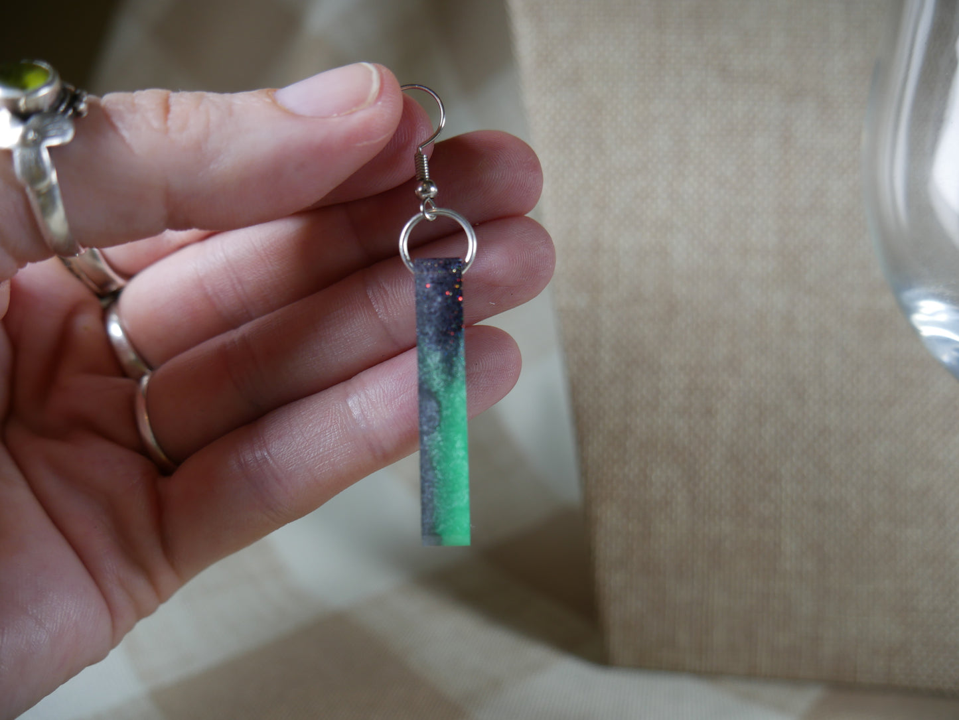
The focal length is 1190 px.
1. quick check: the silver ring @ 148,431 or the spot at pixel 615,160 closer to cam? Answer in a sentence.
Of the two, the silver ring @ 148,431 and the spot at pixel 615,160, the one nearest the camera is the silver ring @ 148,431.
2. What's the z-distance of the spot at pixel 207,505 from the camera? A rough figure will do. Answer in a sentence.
The distance from the camera to the spot at pixel 207,505 is 7 inches.
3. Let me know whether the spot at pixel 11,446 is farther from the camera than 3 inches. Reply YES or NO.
YES
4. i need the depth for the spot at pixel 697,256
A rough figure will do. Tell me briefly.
The spot at pixel 697,256 sits 9 inches from the camera.
